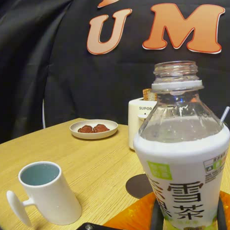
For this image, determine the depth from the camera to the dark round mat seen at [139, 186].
About 277 mm

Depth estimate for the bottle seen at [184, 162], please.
About 66 mm

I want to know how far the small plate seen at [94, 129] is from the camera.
About 599 mm

